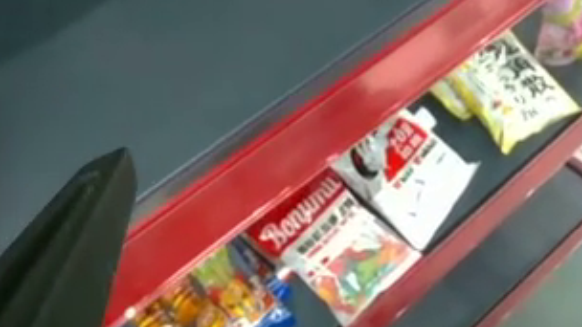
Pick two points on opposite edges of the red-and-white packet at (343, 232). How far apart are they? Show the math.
Real span ≈ 11.0 cm
Endpoints: (302, 277), (366, 209)
Span in the image = √((366 - 302)² + (277 - 209)²) = 93 px
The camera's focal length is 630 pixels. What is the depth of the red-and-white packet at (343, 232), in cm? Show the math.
Distance from the camera = focal length · real span / span in the image = 630 · 11.0 / 93 = 74.5 cm
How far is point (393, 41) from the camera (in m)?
0.360
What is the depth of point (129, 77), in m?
0.358
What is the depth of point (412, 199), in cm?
76.0
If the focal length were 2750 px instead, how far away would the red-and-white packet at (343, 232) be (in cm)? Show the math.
Distance from the camera = focal length · real span / span in the image = 2750 · 11.0 / 93 = 325.3 cm
